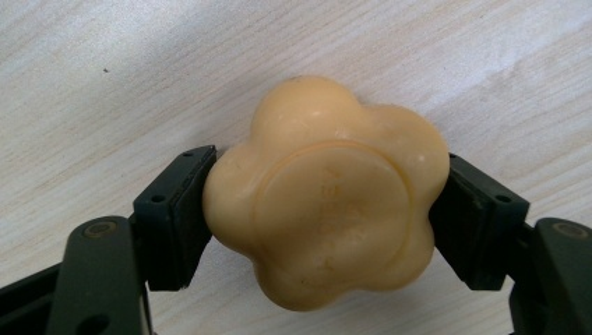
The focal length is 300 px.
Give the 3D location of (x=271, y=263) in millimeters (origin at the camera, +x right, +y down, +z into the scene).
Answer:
(-6, 24, 75)

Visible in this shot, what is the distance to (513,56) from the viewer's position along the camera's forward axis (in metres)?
0.099

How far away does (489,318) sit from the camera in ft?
0.422

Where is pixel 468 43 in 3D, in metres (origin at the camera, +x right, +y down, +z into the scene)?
(0.056, -0.040, 0.097)

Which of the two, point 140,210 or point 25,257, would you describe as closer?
point 140,210

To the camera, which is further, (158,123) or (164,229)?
(158,123)

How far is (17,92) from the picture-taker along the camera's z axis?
3.83 inches

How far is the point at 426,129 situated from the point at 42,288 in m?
0.092

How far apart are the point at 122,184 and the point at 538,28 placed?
150mm

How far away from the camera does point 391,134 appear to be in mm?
71

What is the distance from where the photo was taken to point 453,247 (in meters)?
0.082

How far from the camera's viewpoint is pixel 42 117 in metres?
0.100

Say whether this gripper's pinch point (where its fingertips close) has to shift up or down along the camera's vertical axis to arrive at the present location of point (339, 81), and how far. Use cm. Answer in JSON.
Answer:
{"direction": "up", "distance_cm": 3.5}

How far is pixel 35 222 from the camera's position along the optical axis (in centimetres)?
11.0

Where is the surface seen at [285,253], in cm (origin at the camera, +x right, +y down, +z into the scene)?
(-0.2, 2.1, 7.4)

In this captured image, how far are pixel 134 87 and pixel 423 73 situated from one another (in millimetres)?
95

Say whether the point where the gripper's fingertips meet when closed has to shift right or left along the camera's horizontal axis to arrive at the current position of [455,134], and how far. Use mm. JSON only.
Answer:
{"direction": "right", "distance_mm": 46}

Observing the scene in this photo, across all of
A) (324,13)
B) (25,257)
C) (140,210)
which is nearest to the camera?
(140,210)

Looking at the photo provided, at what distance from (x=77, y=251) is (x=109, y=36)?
0.068m

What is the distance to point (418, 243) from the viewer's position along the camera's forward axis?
78 millimetres

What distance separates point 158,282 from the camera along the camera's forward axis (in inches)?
2.89

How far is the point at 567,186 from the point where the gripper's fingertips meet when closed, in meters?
0.092

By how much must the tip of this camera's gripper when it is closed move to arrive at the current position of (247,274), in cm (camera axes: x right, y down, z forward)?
(-2.9, 3.6, 0.6)

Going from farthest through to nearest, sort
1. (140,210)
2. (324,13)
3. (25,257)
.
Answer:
(25,257) → (324,13) → (140,210)

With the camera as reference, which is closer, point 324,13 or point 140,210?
point 140,210

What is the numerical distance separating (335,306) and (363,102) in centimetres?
8.3
